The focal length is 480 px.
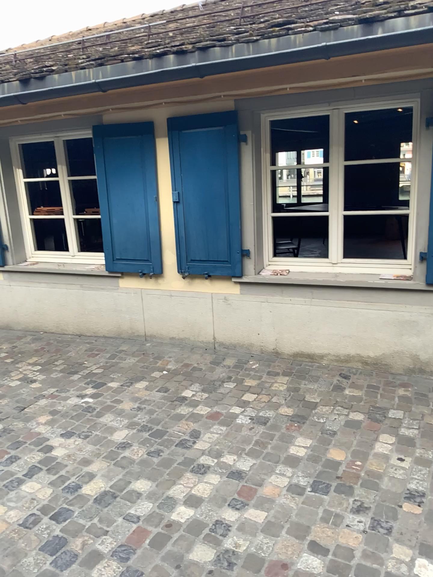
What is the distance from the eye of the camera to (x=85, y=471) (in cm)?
251

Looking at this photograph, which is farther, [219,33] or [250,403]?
[219,33]

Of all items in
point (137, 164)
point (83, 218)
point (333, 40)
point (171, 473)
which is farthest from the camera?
point (83, 218)

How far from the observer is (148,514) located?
7.17ft

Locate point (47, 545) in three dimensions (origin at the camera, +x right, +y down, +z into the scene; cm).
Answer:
(-71, 112, 203)

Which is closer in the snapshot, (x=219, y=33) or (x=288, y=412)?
(x=288, y=412)

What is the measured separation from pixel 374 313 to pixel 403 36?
1785mm

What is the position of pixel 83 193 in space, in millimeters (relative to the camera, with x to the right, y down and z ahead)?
(-1253, -838, 4543)

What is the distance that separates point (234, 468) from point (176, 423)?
1.92ft

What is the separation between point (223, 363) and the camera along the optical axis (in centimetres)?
377

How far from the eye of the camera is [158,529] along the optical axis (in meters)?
2.09

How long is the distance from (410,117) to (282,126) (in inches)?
35.5

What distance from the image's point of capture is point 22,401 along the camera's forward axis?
132 inches

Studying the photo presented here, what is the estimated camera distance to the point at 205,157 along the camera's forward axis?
3.69 m

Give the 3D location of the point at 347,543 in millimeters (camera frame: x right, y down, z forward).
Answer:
(542, 1074, 1969)

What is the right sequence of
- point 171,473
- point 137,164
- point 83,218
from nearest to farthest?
point 171,473 < point 137,164 < point 83,218

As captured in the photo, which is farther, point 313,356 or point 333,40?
point 313,356

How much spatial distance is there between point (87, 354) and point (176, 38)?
263 cm

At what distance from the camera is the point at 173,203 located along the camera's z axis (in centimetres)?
388

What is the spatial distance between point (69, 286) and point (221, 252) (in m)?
1.65

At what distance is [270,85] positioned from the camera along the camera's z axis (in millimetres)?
3135

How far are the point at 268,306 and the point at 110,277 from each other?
1488mm

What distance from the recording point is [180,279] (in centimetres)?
403
